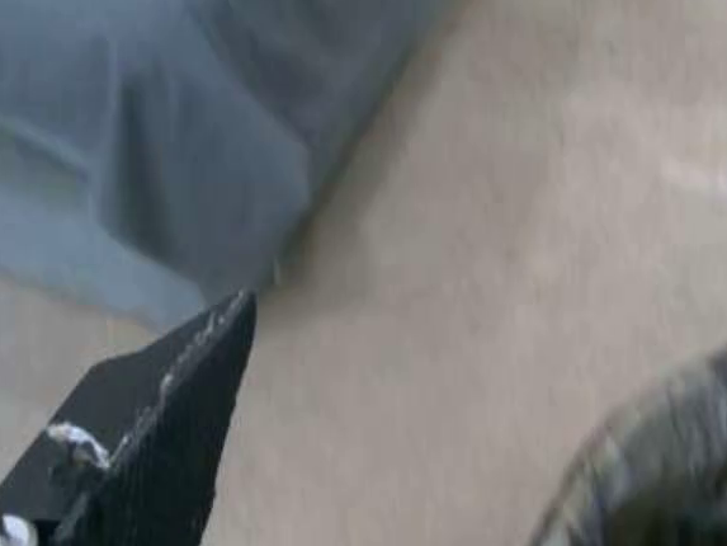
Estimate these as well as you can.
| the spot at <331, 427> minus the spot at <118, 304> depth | -4.9 in. |
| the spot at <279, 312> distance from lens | 27.7 in. |
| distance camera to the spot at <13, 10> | 20.8 in. |
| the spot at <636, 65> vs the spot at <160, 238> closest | The spot at <160, 238>. |
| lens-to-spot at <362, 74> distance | 29.4 in. |
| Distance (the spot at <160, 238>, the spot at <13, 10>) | 6.6 in. |
